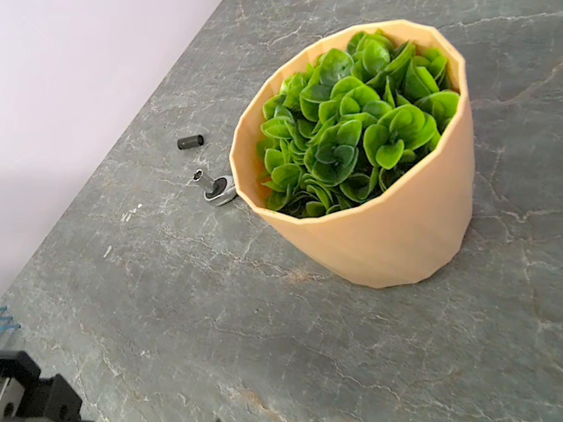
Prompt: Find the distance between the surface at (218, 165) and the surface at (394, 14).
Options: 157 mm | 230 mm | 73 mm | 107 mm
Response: 230 mm

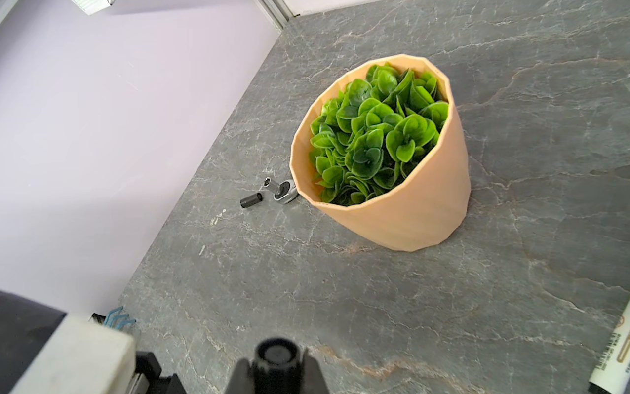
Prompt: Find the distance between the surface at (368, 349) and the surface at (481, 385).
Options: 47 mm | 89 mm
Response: 89 mm

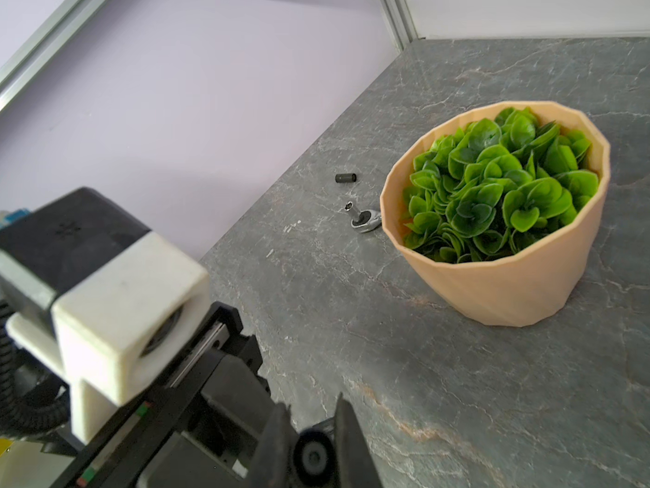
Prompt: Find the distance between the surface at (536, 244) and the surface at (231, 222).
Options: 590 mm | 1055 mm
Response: 590 mm

